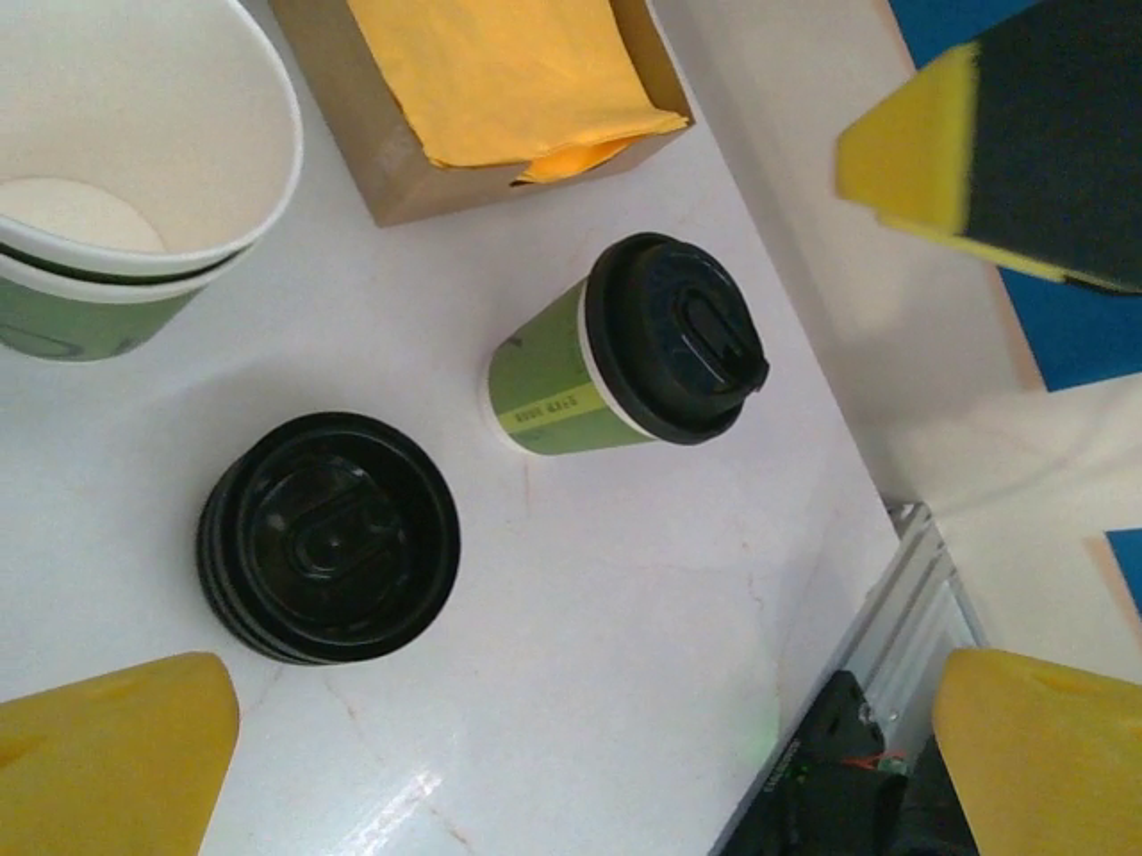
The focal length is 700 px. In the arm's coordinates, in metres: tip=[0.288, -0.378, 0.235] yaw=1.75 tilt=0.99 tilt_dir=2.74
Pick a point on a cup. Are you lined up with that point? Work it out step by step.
Cup: at (625, 346)
Spot straight below the gripper: (200, 675)
Offset right in the picture ≈ 0.103 m
Offset up in the picture ≈ 0.115 m
Picture right, in the arm's axes = (cos(yaw), sin(yaw)) = (cos(1.75), sin(1.75)) = (-0.178, 0.984)
Picture up, in the arm's axes = (-sin(yaw), cos(yaw)) = (-0.984, -0.178)
Move = offset right · picture right + offset up · picture up = 0.103 · (-0.178, 0.984) + 0.115 · (-0.984, -0.178) = (-0.131, 0.081) m
Goal = tip + move = (0.288, -0.378) + (-0.131, 0.081) = (0.157, -0.297) m
Distance to move = √((-0.131)² + 0.081²) = 0.154 m
Lined up (within 0.02 m)? 0.154 ≥ 0.02, so no
